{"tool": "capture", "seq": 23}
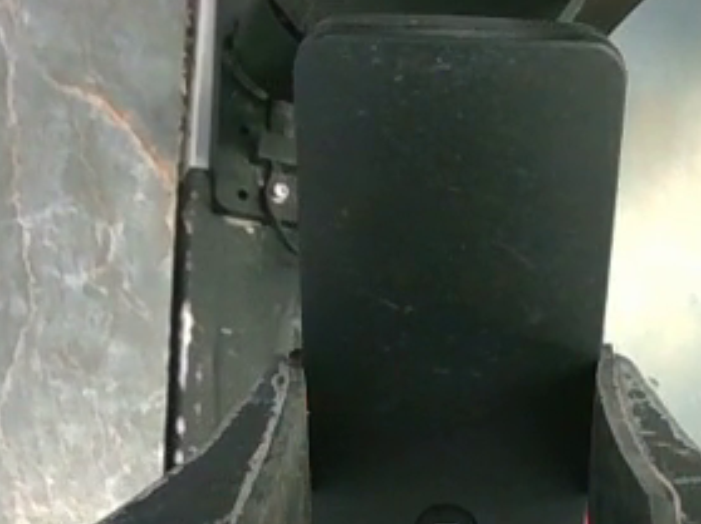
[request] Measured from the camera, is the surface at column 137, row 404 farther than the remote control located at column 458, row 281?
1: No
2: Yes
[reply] 2: Yes
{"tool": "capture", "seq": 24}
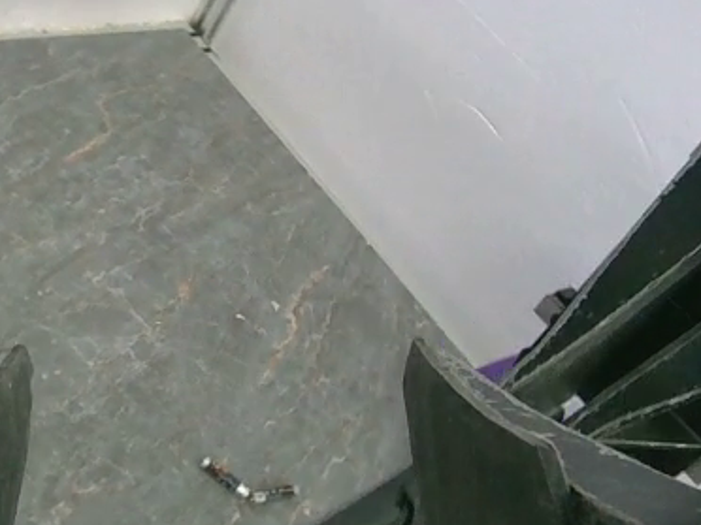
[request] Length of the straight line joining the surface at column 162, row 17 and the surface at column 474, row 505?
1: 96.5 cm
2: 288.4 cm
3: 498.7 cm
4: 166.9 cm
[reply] 1: 96.5 cm
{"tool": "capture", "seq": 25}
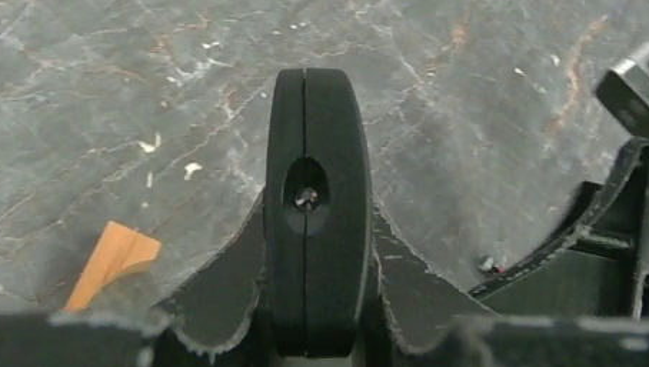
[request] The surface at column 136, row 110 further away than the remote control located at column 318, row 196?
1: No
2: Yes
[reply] 2: Yes
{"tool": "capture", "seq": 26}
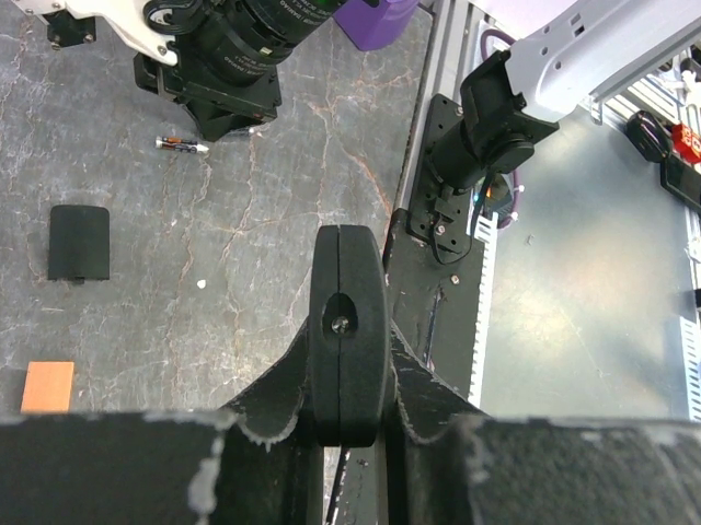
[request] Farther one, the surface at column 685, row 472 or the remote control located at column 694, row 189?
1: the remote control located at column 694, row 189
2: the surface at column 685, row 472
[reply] 1: the remote control located at column 694, row 189
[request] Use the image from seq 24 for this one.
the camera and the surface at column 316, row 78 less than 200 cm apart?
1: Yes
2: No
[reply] 1: Yes
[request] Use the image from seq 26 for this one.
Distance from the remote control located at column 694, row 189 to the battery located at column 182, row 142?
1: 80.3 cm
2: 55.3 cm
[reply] 1: 80.3 cm
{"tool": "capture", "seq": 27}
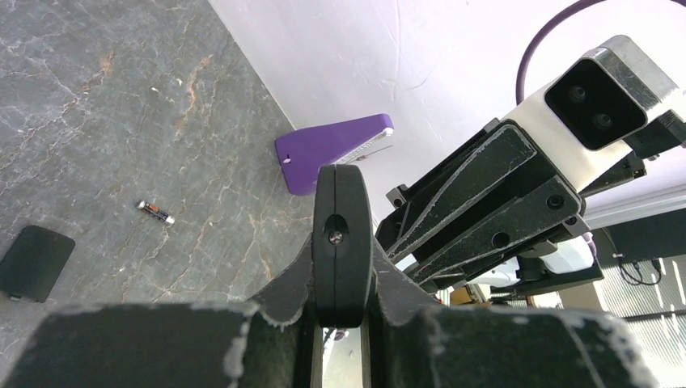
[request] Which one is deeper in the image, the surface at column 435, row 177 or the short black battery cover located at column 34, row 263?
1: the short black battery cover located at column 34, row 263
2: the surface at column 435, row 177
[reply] 1: the short black battery cover located at column 34, row 263
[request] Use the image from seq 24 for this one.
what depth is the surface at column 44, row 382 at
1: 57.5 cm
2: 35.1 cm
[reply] 1: 57.5 cm
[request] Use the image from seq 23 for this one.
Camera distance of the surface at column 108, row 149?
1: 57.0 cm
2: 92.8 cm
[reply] 1: 57.0 cm
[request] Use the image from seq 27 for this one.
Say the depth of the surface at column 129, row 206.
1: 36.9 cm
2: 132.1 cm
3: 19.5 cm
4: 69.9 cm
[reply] 1: 36.9 cm
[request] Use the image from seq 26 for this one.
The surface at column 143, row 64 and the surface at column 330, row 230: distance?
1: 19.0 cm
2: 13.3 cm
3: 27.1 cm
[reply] 3: 27.1 cm
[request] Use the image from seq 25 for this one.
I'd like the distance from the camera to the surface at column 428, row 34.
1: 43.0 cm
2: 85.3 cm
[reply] 1: 43.0 cm
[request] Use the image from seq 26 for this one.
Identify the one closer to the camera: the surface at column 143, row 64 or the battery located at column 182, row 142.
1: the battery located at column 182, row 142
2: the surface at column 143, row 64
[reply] 2: the surface at column 143, row 64
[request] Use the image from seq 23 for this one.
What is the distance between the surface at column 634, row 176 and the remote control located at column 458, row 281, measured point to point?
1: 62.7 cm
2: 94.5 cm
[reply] 1: 62.7 cm
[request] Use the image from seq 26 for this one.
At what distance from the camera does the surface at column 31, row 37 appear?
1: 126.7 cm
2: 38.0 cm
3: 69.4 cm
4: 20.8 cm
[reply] 2: 38.0 cm
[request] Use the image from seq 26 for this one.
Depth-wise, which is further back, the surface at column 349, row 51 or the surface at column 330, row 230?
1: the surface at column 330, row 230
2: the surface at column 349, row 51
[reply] 2: the surface at column 349, row 51
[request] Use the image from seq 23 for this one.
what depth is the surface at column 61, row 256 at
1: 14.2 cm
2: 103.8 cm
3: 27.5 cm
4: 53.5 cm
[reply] 4: 53.5 cm
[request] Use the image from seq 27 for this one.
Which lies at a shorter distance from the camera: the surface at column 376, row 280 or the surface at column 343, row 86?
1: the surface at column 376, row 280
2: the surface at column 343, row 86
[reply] 1: the surface at column 376, row 280
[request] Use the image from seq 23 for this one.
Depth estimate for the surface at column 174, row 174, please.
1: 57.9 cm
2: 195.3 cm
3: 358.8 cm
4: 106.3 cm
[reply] 1: 57.9 cm
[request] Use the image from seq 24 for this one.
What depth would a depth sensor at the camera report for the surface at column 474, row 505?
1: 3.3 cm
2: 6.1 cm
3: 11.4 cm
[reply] 3: 11.4 cm
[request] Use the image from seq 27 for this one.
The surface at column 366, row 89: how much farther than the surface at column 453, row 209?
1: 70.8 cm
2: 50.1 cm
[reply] 2: 50.1 cm
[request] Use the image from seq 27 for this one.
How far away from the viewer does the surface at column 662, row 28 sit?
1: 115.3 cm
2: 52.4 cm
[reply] 2: 52.4 cm
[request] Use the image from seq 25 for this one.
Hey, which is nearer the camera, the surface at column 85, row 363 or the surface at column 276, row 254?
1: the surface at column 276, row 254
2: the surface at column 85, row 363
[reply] 2: the surface at column 85, row 363
